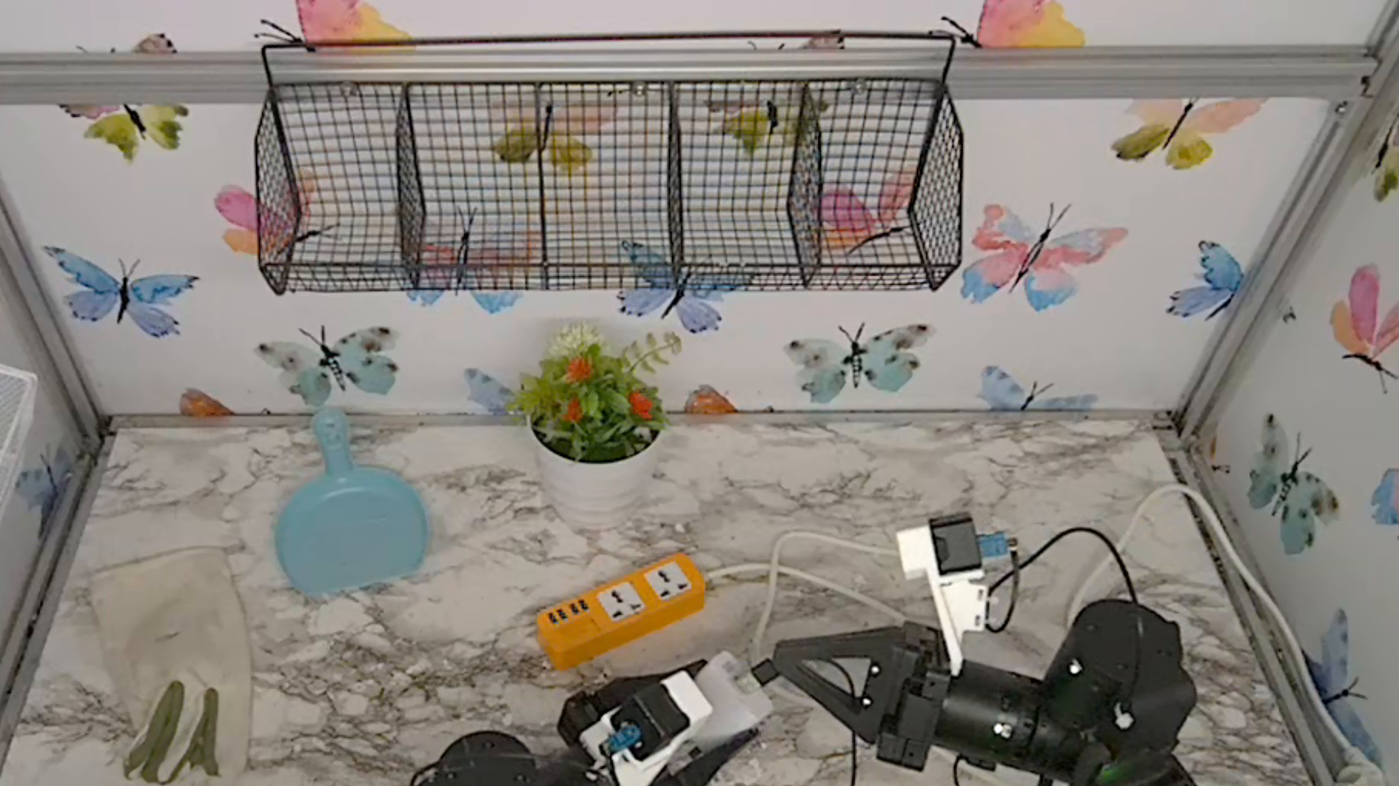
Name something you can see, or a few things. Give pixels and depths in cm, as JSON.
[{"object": "orange power strip", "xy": [670, 589], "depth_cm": 105.8}, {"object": "blue plastic dustpan", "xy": [344, 529], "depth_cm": 113.1}, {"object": "potted plant white pot", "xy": [590, 495], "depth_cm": 110.3}, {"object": "beige cloth glove", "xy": [167, 618], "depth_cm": 106.4}]
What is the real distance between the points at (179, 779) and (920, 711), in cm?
61.4
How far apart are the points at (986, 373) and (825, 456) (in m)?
0.20
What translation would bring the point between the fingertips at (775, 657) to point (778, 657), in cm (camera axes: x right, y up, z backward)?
0.1, 0.0, 0.4
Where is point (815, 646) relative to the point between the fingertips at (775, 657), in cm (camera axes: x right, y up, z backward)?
2.3, 0.8, 1.4
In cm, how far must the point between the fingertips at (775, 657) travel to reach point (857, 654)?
5.3
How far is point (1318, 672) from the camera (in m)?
1.07
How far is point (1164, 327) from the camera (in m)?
1.17
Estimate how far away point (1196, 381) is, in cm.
121.9
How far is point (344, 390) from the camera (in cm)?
124.6
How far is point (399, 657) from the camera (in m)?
1.05
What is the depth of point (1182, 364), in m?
1.21
